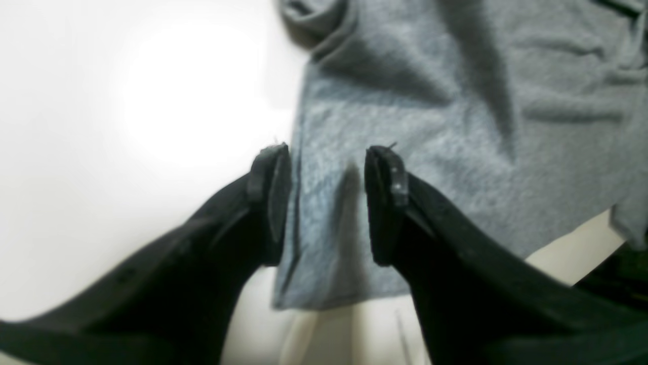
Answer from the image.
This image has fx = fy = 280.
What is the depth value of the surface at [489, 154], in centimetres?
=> 16.7
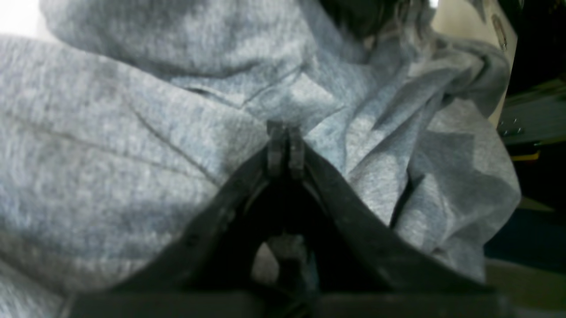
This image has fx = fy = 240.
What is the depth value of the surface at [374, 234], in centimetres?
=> 6.2
